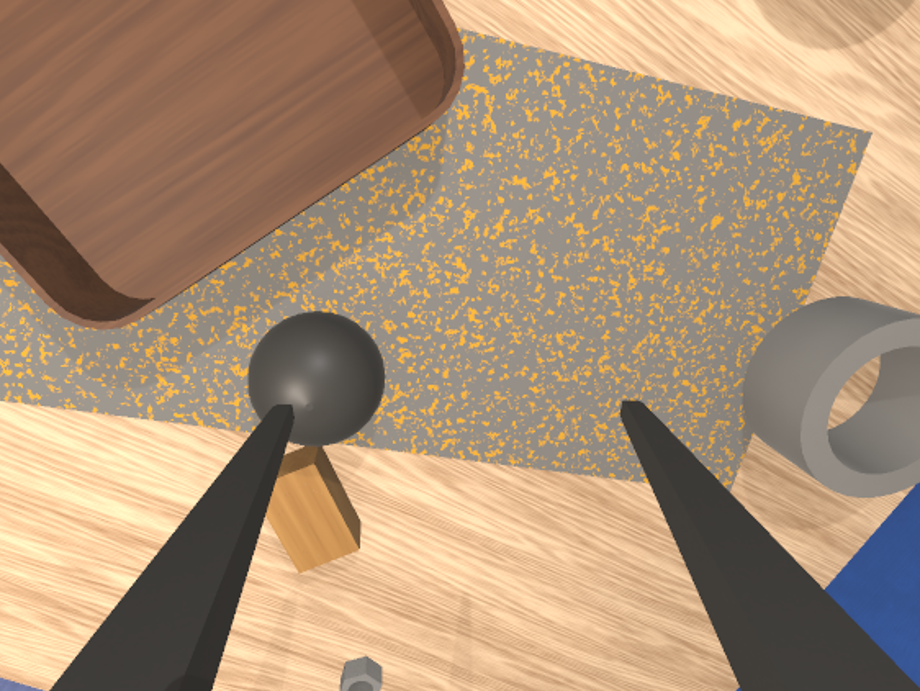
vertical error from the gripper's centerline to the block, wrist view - Down by 0.153 metres
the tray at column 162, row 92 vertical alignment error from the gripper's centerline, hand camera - Up by 0.054 metres
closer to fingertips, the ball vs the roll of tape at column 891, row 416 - The ball
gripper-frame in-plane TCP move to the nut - Left by 0.056 metres and down by 0.313 metres
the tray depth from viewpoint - 0.247 metres
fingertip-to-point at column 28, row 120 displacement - Left by 0.193 metres, up by 0.043 metres and forward by 0.159 metres
